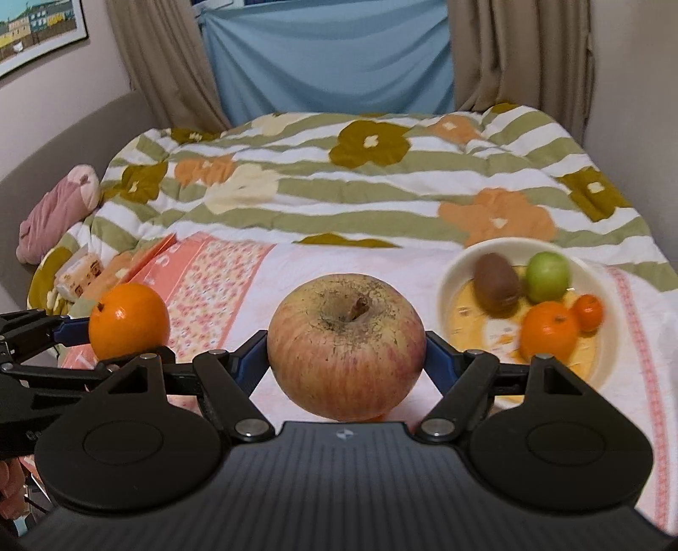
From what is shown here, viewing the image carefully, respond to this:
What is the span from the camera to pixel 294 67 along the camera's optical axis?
1.266 metres

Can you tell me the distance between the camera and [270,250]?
405 millimetres

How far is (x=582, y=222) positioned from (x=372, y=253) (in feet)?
1.898

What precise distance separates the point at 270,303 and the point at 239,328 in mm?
44

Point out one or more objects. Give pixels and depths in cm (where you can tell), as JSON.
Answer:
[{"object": "small tangerine", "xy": [587, 311], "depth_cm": 22.8}, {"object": "green apple", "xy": [547, 276], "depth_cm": 25.2}, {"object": "large reddish apple", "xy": [346, 346], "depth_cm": 10.5}, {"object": "striped floral quilt", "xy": [381, 186], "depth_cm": 78.1}, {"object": "pink soft toy", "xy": [59, 208]}, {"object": "cream bowl", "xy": [458, 271], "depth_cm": 29.9}]

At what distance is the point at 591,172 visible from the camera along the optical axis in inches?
27.32

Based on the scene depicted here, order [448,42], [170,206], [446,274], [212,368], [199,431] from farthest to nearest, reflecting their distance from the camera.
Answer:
[448,42], [170,206], [446,274], [212,368], [199,431]

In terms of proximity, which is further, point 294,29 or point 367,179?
point 294,29

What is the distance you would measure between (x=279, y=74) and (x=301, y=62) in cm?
12.7

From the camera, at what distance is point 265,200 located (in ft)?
2.700

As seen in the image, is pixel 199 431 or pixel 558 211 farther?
pixel 558 211

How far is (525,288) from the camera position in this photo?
274mm

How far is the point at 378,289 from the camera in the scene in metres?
0.128

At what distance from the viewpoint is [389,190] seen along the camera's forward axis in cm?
76.6

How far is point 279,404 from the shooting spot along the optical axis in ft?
0.822

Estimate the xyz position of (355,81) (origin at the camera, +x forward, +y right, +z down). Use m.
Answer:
(1.281, 0.053, -0.832)

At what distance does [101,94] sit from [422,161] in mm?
1496

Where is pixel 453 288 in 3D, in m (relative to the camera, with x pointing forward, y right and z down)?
(0.296, 0.107, 0.026)
